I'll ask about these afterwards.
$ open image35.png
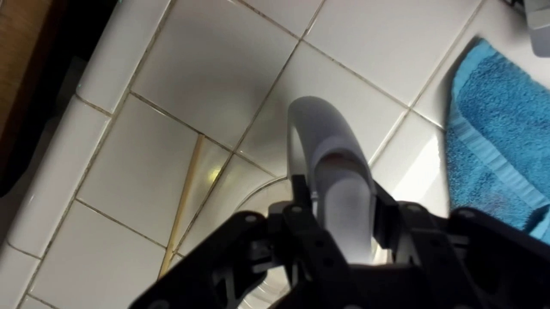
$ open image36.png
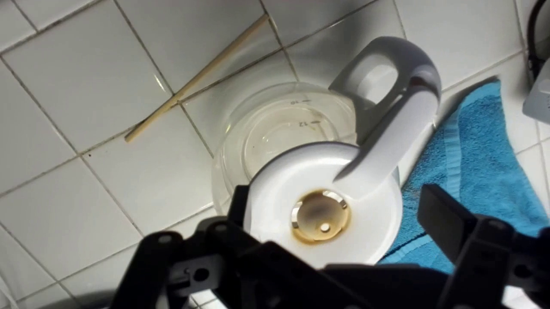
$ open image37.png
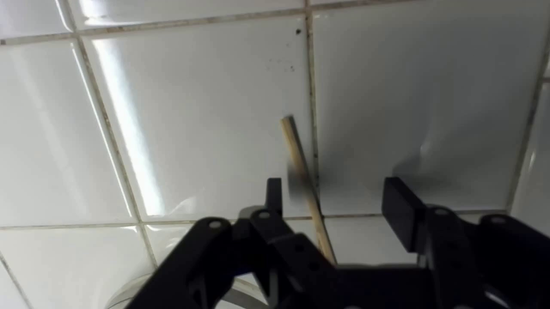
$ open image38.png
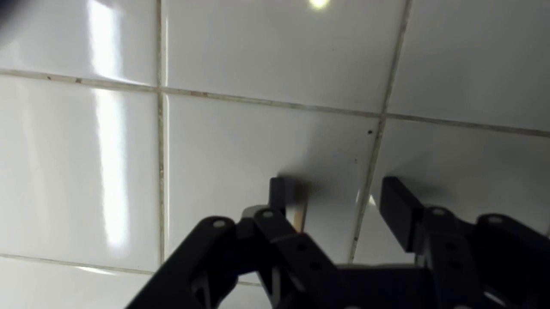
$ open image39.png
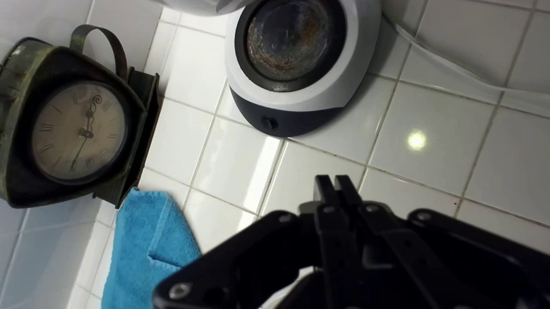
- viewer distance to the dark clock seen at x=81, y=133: 39.2 cm
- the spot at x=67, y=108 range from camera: 36.5 cm
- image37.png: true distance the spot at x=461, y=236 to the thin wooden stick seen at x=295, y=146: 8.7 cm
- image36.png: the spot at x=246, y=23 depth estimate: 28.2 cm
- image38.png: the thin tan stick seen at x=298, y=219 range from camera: 17.5 cm
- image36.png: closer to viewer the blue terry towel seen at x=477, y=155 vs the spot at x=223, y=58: the spot at x=223, y=58
